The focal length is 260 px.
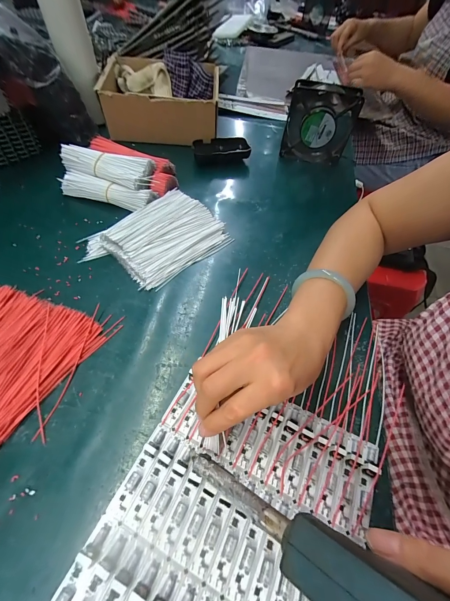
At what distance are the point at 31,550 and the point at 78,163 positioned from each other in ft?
1.583

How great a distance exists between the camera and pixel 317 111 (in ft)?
1.501

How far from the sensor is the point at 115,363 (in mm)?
280

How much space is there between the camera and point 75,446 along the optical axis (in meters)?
0.234

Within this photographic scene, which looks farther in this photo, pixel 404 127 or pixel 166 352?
pixel 404 127

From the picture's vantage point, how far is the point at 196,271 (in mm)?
358

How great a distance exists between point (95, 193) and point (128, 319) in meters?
0.237

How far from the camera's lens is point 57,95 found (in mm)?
450

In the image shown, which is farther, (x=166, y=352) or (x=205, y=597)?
(x=166, y=352)

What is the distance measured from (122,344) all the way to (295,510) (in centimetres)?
22.6

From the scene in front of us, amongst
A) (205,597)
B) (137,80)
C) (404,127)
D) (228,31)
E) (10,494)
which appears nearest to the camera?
(205,597)

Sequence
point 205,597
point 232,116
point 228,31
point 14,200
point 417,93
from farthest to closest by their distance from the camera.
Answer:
point 228,31 → point 417,93 → point 232,116 → point 14,200 → point 205,597

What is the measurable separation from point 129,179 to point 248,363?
0.352m

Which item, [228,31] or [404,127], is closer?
[404,127]

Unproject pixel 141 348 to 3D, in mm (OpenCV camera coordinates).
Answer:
(-93, 54, 292)

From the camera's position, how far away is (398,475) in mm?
269

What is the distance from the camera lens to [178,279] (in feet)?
1.157

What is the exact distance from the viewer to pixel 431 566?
13.9 cm

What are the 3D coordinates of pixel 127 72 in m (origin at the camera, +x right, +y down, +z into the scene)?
(-0.212, -0.495, 0.569)

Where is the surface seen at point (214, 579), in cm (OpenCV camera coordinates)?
(-0.8, 20.3, 19.1)

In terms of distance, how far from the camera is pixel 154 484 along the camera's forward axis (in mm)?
218

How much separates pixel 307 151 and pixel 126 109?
1.208 ft

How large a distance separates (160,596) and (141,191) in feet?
1.450
